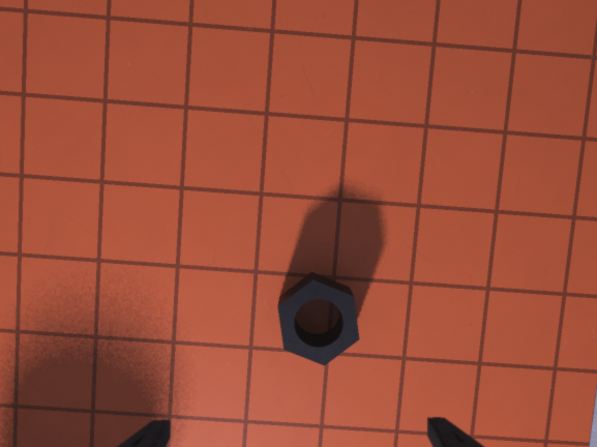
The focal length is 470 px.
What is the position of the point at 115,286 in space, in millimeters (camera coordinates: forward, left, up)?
(255, 98, -34)

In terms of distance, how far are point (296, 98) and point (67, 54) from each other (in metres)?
0.12

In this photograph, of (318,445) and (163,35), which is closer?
(163,35)

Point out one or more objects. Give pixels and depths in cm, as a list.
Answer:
- nut (320,341): 24.4 cm

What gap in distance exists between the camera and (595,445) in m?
1.09

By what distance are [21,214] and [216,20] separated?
14.5 centimetres

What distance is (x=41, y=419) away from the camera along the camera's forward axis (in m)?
0.26

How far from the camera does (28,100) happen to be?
0.25m

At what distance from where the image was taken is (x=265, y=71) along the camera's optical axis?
0.800 feet

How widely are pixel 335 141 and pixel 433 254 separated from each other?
80 mm

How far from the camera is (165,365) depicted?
0.26 meters

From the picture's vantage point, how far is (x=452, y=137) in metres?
0.25

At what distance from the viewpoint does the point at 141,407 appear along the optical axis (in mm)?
262

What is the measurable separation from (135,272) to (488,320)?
0.635ft

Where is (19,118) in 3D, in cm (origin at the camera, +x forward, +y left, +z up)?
(24.6, 14.5, 5.5)

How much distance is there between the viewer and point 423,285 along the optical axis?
0.26 metres
